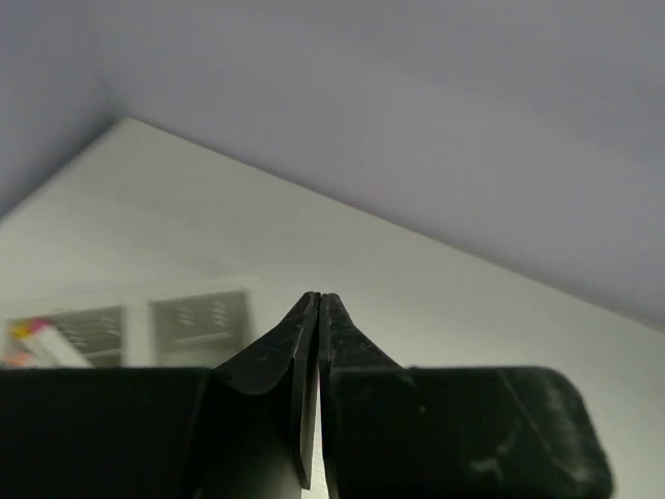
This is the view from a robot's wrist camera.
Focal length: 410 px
Which one is deeper in the image, the spot at pixel (265, 355) or the spot at pixel (506, 71)? Answer in JSON.
Answer: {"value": "spot at pixel (506, 71)"}
Is the spot at pixel (425, 240) more distant from the camera than 54 inches? Answer in JSON.
Answer: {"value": false}
what is distance of the spot at pixel (258, 260) to the camera
In inches, please. Answer in JSON.
Answer: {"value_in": 20}
Where along the depth axis is the spot at pixel (109, 60), counting from the camera (inches)? Answer in JSON.
Answer: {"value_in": 21}
Give me the range from the camera to the spot at pixel (474, 195). In inches, please. Answer in JSON.
Answer: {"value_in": 21}
is the camera less than 10 inches away from the spot at pixel (447, 197)
Answer in JSON.
Answer: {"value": false}
Next, the distance between the spot at pixel (109, 60) and the spot at pixel (258, 260). In inches, please. Answer in JSON.
Answer: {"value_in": 13}
How distant is the spot at pixel (506, 71) from the spot at pixel (265, 355) (inches)? Answer in JSON.
Answer: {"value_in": 16}
